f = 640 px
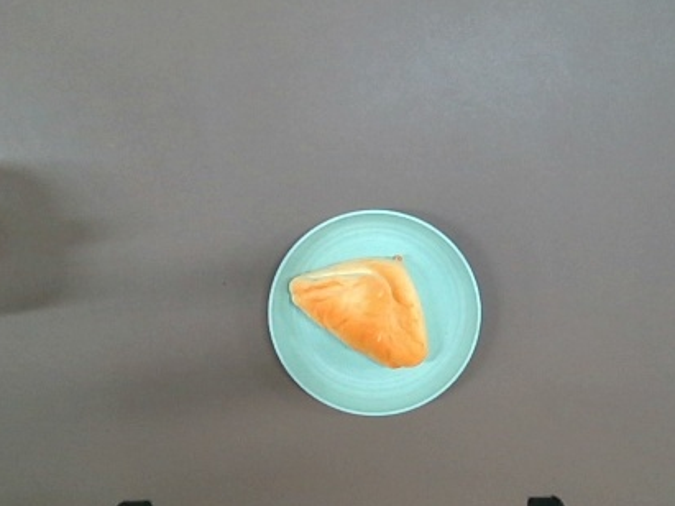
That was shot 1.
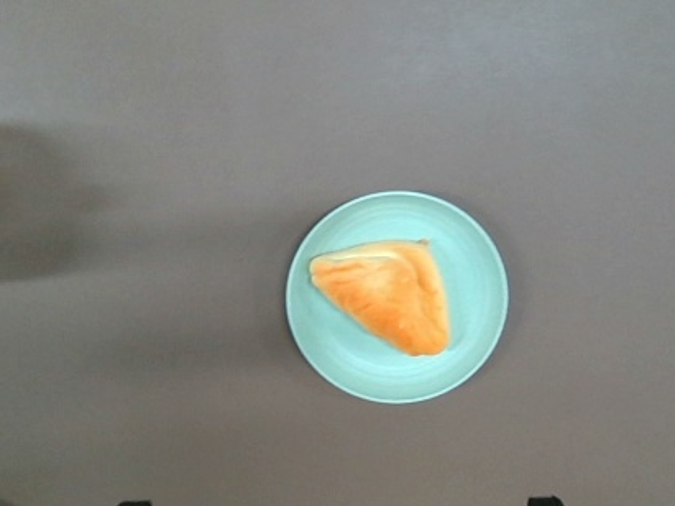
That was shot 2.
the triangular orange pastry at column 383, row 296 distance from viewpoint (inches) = 21.5
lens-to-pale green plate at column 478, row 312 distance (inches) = 22.8
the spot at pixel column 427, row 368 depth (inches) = 23.3
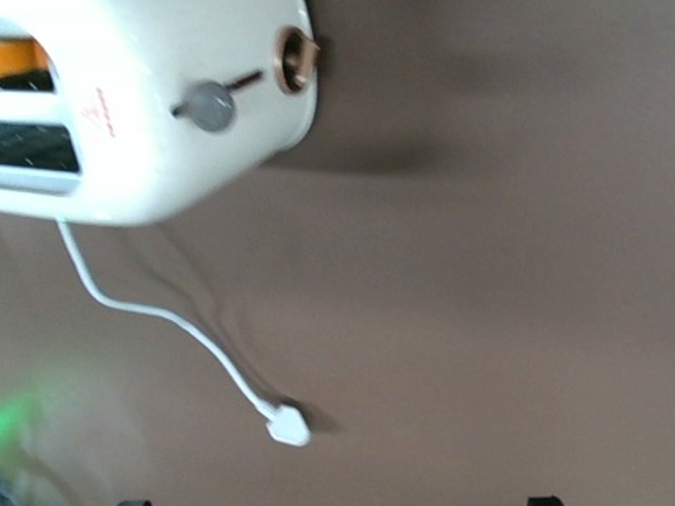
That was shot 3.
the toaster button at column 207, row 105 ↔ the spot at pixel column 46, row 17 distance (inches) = 3.1
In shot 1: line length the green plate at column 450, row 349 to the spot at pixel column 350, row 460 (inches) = 6.2
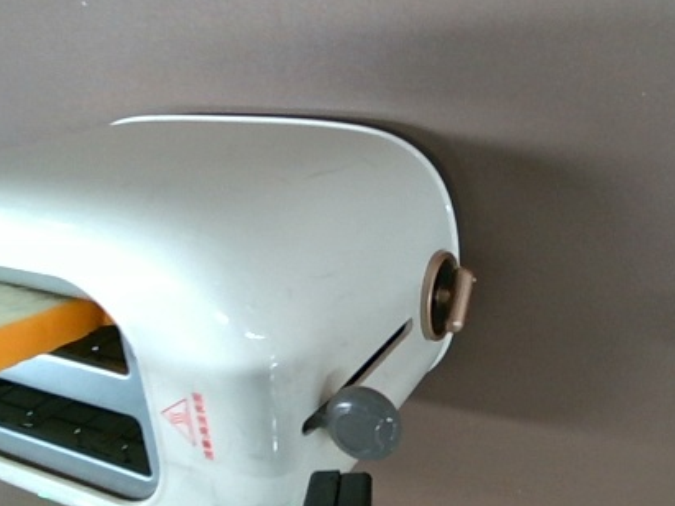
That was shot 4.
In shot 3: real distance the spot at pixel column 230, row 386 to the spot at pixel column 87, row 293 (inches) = 6.8
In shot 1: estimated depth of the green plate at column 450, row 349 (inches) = 23.8
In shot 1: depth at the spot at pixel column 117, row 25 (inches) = 23.3
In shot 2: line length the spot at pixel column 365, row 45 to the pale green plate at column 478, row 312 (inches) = 10.2
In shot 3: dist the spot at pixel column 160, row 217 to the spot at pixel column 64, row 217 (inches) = 2.3
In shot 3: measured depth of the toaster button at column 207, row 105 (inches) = 11.6
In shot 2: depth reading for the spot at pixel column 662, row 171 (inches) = 21.7
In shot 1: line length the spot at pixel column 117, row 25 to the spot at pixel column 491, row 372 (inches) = 18.8
